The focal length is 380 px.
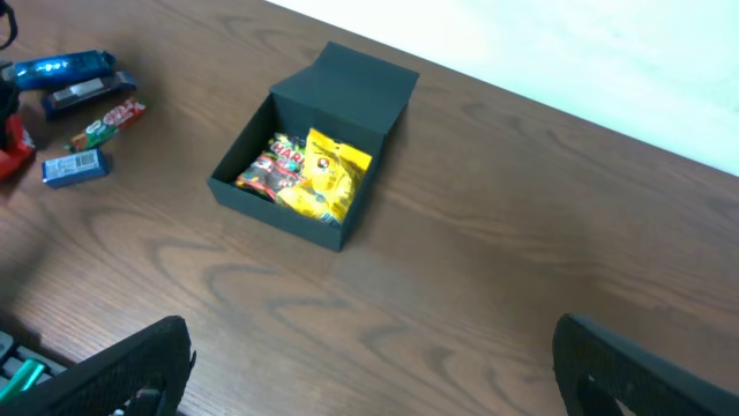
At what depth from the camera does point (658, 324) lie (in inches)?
22.27

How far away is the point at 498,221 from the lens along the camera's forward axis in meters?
0.618

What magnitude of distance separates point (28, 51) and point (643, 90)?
3.668ft

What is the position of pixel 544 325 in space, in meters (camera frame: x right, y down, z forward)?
(0.261, 0.174, 0.544)

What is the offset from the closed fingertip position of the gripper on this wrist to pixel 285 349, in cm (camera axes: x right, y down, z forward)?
(-10.5, 15.3, 39.4)

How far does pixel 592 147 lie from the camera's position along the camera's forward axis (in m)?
0.721

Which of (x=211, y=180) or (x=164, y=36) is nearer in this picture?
(x=211, y=180)

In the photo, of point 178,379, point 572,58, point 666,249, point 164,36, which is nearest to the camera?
point 178,379

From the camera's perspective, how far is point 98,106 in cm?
63.1

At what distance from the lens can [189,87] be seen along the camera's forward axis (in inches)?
26.54

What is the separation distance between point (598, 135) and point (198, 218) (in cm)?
75.1

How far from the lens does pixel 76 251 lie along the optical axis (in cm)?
51.6

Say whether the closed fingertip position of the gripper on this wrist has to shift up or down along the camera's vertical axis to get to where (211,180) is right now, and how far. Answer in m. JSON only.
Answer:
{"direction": "up", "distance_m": 0.069}

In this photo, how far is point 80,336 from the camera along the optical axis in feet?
1.535

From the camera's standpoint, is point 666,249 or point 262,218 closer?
point 262,218

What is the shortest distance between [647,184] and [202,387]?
0.809 meters

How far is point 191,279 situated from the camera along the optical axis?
1.696 ft

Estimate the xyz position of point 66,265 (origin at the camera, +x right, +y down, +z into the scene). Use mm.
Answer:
(-409, 81, 506)

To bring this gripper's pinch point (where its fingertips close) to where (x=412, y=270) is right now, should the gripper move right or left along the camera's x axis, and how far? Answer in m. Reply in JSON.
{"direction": "right", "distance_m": 0.070}

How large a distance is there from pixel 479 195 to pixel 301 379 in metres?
0.399

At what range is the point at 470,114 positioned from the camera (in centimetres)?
72.3

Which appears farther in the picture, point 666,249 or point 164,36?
point 164,36

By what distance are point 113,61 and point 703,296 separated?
1.069 m

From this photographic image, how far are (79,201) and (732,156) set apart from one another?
1.143 meters

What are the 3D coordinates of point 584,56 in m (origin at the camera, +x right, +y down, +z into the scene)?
(0.396, -0.271, 0.671)

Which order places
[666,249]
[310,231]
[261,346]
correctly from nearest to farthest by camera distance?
1. [261,346]
2. [310,231]
3. [666,249]

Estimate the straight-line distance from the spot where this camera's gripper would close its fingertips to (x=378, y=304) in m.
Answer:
0.449
